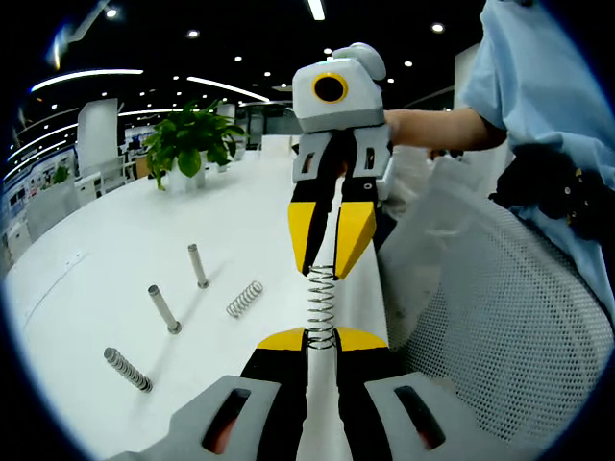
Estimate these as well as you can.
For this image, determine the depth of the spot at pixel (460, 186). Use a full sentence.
From the viewpoint of this photo, the spot at pixel (460, 186) is 22 centimetres away.
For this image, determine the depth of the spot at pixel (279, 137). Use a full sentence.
From the viewpoint of this photo, the spot at pixel (279, 137) is 134 centimetres away.
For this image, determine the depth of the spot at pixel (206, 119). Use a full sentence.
From the viewpoint of this photo, the spot at pixel (206, 119) is 46 centimetres away.
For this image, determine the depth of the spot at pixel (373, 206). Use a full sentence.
From the viewpoint of this photo, the spot at pixel (373, 206) is 12 centimetres away.
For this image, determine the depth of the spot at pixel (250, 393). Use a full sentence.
From the viewpoint of this photo, the spot at pixel (250, 393) is 5 centimetres away.
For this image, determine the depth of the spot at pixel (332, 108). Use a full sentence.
From the viewpoint of this photo, the spot at pixel (332, 108) is 15 centimetres away.
